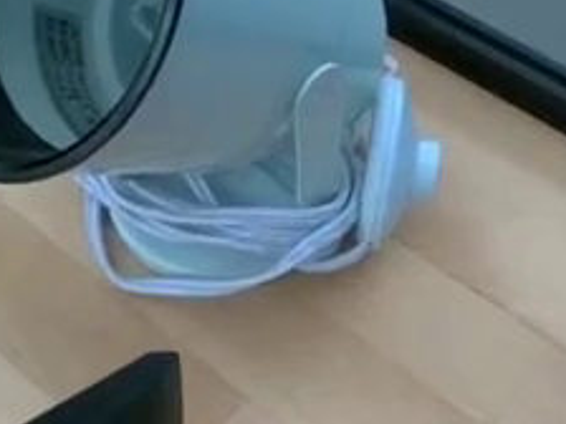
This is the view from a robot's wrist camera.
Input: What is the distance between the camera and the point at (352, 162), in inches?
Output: The point at (352, 162) sits about 11.8 inches away.
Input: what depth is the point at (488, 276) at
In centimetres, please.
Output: It's about 34.1 centimetres away.
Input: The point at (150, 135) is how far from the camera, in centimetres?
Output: About 20.8 centimetres from the camera.
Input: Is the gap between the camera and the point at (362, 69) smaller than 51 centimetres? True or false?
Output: true
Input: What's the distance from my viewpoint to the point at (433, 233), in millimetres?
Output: Depth: 353 millimetres.
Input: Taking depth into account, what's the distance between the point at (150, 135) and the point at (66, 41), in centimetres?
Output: My estimate is 11.0 centimetres.
